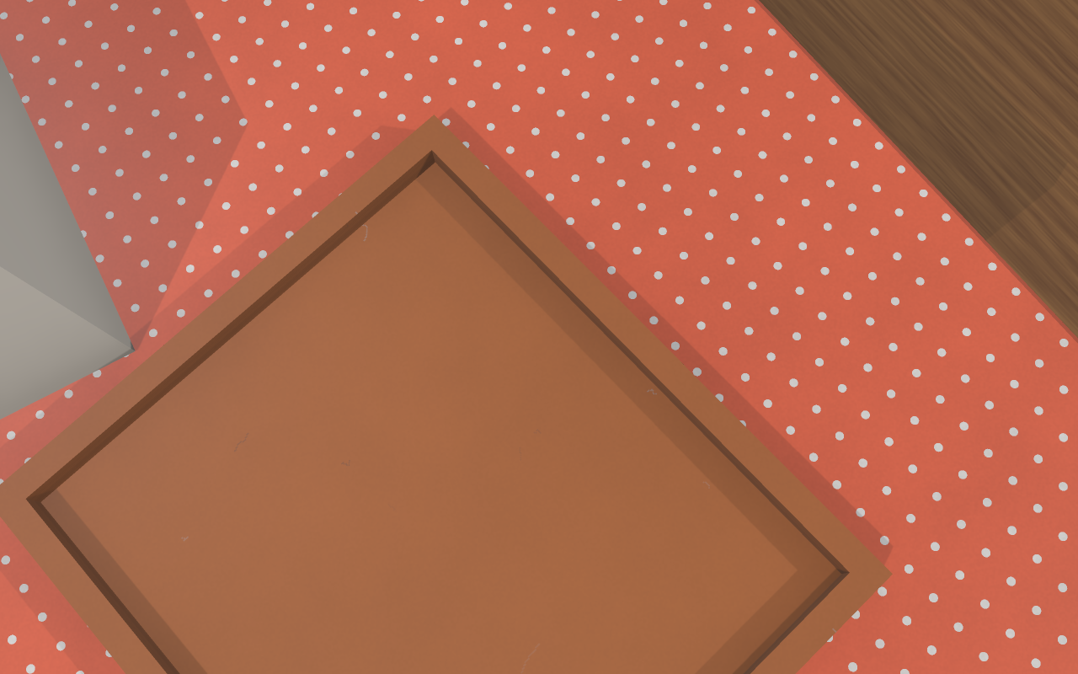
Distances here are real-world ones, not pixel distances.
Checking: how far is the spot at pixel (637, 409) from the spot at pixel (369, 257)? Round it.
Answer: 7 centimeters
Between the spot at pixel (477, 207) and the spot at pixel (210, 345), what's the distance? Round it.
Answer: 7 centimeters
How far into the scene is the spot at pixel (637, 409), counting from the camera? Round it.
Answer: 26 centimeters
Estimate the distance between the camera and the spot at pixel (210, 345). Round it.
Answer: 26 centimeters
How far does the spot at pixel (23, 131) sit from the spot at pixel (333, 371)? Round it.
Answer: 10 centimeters
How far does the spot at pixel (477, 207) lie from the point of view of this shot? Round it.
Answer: 27 centimeters
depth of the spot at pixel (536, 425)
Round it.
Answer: 26 centimeters
